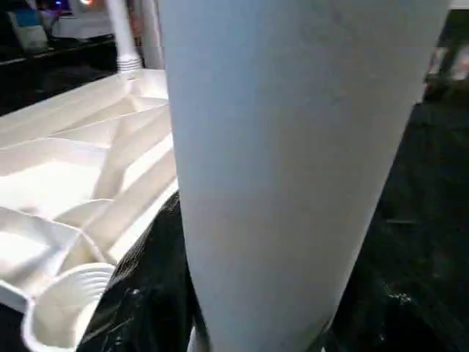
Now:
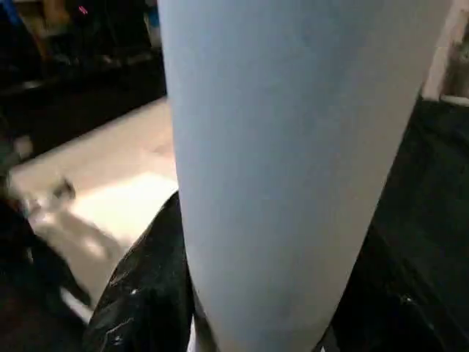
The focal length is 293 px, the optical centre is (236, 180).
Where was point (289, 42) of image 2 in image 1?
out of view
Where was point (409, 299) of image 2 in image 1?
on the gripper
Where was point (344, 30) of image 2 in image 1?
out of view
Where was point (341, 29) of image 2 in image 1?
out of view
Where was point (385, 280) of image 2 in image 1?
on the gripper
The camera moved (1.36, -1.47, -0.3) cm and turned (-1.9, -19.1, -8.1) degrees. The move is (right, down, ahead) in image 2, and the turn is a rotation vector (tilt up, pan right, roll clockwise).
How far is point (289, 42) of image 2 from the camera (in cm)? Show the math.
Same point in image 1: out of view, so can't triangulate
Estimated depth ≈ 3.9 cm
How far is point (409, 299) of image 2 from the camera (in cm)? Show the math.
Same point in image 1: it moves with the camera, so can't triangulate
Estimated depth ≈ 5.9 cm
